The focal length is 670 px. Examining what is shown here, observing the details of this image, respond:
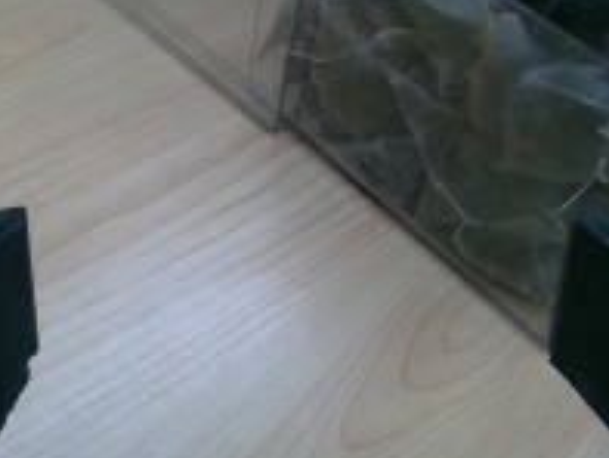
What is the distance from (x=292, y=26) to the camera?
24.4 cm

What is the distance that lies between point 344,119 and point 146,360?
0.116m

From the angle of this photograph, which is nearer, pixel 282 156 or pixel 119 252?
pixel 119 252

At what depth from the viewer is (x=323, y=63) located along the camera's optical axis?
0.252m

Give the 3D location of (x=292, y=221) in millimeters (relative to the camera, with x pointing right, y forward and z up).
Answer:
(-5, 253, 3)

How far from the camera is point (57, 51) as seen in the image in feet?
0.967

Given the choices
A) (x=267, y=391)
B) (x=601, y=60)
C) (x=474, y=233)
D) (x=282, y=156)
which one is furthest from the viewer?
(x=282, y=156)

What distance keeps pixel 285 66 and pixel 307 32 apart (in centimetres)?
1.7

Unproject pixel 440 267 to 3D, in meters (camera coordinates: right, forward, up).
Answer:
(0.048, 0.251, -0.014)

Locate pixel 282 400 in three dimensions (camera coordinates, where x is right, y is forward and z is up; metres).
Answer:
(-0.007, 0.206, -0.052)

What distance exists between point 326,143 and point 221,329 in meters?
0.092

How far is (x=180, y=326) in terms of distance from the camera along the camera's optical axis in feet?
0.705

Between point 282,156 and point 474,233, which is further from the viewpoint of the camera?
point 282,156

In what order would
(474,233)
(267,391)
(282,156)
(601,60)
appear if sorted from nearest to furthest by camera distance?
(601,60) → (267,391) → (474,233) → (282,156)

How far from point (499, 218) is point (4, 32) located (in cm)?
23.2

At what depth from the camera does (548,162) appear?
20.3cm

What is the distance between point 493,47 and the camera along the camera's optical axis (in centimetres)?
19.9

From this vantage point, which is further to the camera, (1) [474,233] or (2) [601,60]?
(1) [474,233]

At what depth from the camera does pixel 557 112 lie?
193 millimetres

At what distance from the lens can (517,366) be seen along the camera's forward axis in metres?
0.230

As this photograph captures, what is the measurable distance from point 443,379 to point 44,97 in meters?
0.193

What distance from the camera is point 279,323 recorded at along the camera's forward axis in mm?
223

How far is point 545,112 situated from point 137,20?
0.662 feet
